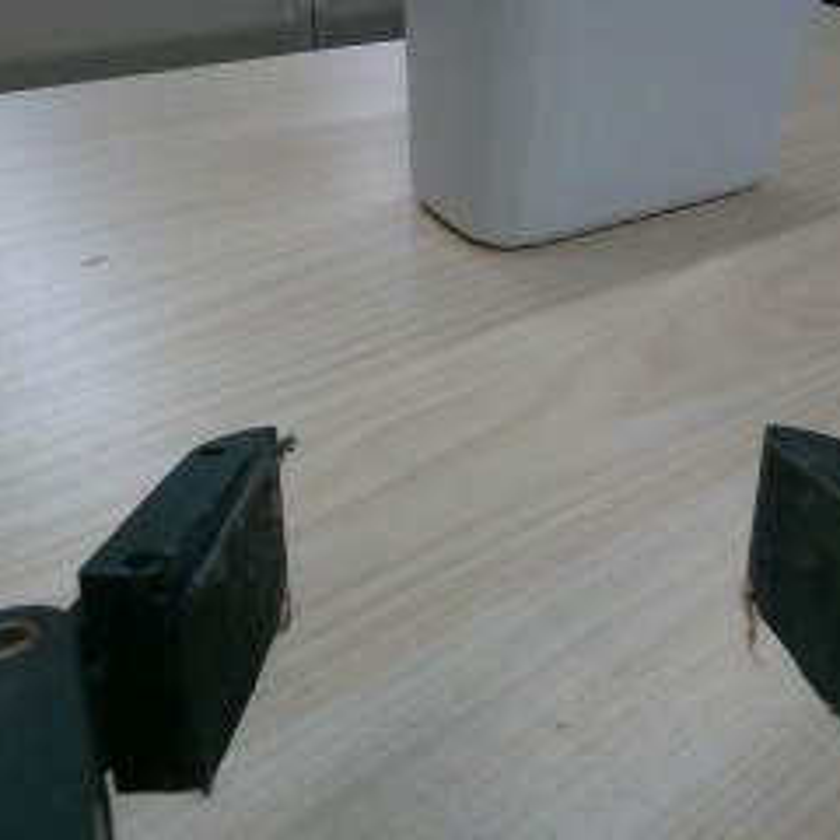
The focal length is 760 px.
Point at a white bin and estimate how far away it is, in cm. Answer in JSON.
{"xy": [596, 106], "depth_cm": 23.9}
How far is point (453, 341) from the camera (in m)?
0.221
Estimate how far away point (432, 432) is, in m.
0.189
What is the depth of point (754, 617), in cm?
15.1
